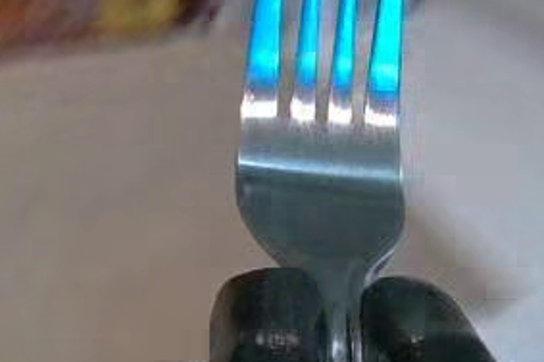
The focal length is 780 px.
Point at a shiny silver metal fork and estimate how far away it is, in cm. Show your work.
Pixel: (320, 180)
Edge pixels: (246, 221), (402, 222)
Size in the image = sqrt((402 - 246)^2 + (222 - 221)^2) = 156 px
Physical size ≈ 2.3 cm
Distance from the camera = focal length * physical size / size in the image = 780 * 2.3 / 156 = 11.5 cm
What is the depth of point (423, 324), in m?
0.082
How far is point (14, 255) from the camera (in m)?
0.275
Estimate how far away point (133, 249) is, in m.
0.273
